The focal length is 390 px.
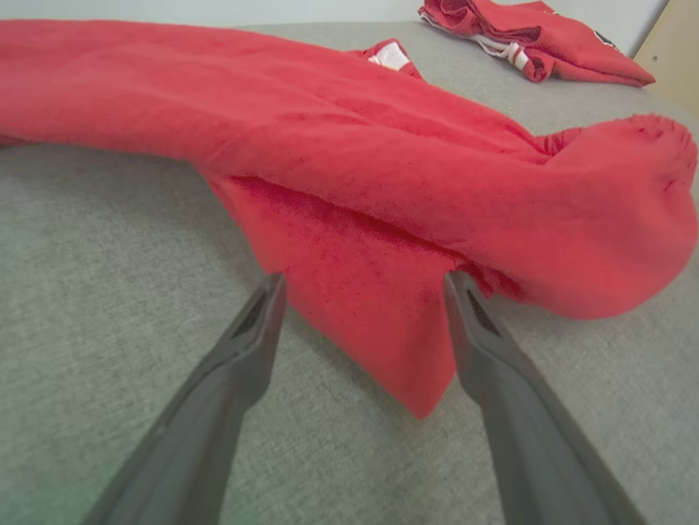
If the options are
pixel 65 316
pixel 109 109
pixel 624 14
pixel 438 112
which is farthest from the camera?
pixel 624 14

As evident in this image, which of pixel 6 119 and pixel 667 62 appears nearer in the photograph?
pixel 6 119

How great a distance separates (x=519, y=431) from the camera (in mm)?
67

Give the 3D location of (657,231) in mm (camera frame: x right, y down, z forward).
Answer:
(106, -11, 129)

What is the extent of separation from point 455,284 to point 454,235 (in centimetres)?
2.7

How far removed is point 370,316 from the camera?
12.4cm

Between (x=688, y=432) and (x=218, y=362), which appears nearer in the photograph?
(x=218, y=362)

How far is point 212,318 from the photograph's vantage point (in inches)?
4.93

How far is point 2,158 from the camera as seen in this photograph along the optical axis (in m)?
0.153

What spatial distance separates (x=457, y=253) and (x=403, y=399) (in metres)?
0.050

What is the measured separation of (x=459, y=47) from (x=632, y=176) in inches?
11.83

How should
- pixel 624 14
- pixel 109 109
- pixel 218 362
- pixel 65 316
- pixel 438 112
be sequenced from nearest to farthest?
pixel 218 362
pixel 65 316
pixel 109 109
pixel 438 112
pixel 624 14

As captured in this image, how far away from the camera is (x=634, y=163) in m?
0.120

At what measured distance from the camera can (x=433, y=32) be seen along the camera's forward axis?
1.261 feet

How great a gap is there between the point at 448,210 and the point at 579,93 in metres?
0.314

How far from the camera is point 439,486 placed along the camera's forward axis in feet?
0.367

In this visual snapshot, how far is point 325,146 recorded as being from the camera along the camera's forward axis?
0.404ft

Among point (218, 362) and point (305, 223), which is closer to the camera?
point (218, 362)

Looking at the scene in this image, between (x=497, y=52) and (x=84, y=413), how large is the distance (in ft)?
1.314

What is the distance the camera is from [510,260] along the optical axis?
12.6 cm

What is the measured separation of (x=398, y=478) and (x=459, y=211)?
0.082 metres

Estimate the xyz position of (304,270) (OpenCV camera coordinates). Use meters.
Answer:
(-0.015, 0.003, 0.130)

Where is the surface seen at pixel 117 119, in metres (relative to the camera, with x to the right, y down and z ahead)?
(-0.081, -0.050, 0.138)
